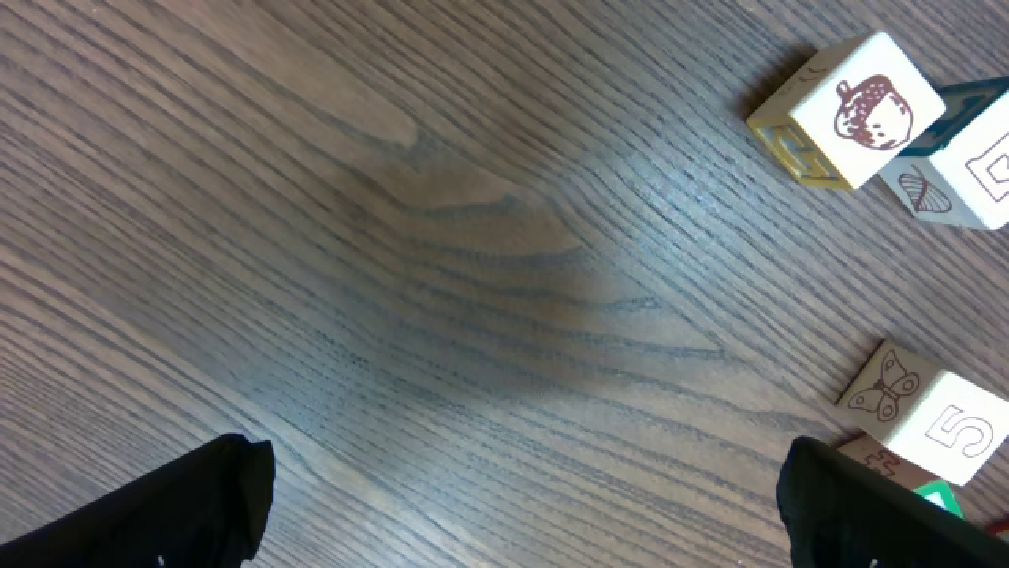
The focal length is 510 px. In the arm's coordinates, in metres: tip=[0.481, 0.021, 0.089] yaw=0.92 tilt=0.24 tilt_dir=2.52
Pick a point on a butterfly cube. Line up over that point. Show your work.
Butterfly cube: pixel (934, 417)
Where the gripper would land: (505, 323)
Offset right in the image: about 0.134 m
Offset up in the image: about -0.020 m
Image right, in the arm's axes = (cos(yaw), sin(yaw)) = (cos(0.92), sin(0.92)) = (0.606, 0.796)
Image up, in the arm's axes = (-sin(yaw), cos(yaw)) = (-0.796, 0.606)
Move = offset right * image right + offset up * image up = 0.134 * (0.606, 0.796) + (-0.020) * (-0.796, 0.606) = (0.097, 0.095) m
Goal = tip + move = (0.481, 0.021) + (0.097, 0.095) = (0.578, 0.116) m
Length of the move = sqrt(0.097^2 + 0.095^2) = 0.136 m
Already lined up (within 0.02 m)? 0.136 >= 0.02, so no
